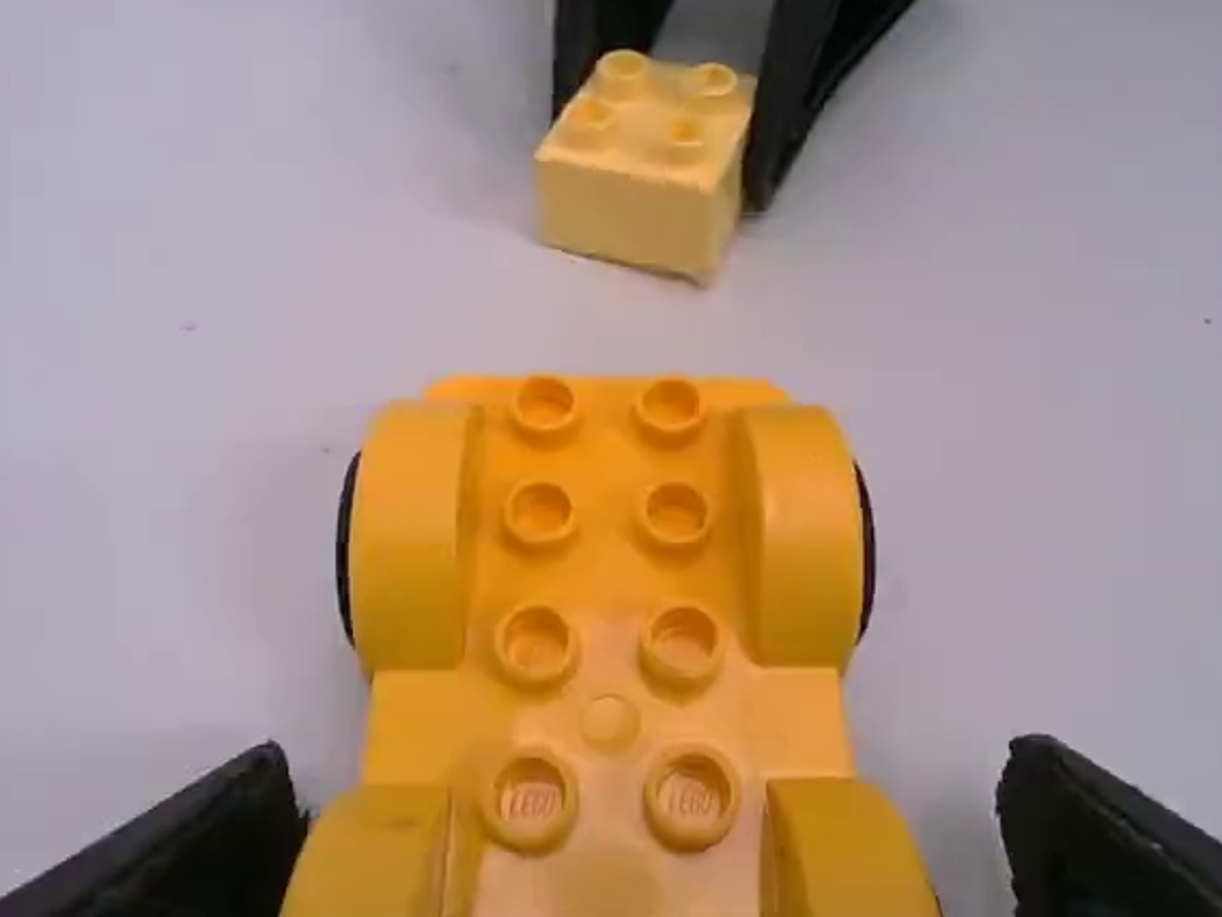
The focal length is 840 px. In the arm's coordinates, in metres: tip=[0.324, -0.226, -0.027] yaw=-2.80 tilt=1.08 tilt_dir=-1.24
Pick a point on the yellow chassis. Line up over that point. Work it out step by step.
Yellow chassis: pixel (612, 646)
Going straight down, the gripper lands at: (653, 786)
Error right in the picture ≈ -0.005 m
Error up in the picture ≈ 0.011 m
Picture right, in the arm's axes = (cos(yaw), sin(yaw)) = (cos(-2.80), sin(-2.80)) = (-0.942, -0.335)
Picture up, in the arm's axes = (-sin(yaw), cos(yaw)) = (0.335, -0.942)
Move = error right × picture right + error up × picture up = -0.005 × (-0.942, -0.335) + 0.011 × (0.335, -0.942) = (0.008, -0.009) m
Target = tip + move = (0.324, -0.226) + (0.008, -0.009) = (0.332, -0.235) m
Distance to move = √(0.008² + (-0.009)²) = 0.012 m
Lined up to begin with (within 0.02 m)? 0.012 < 0.02, so yes
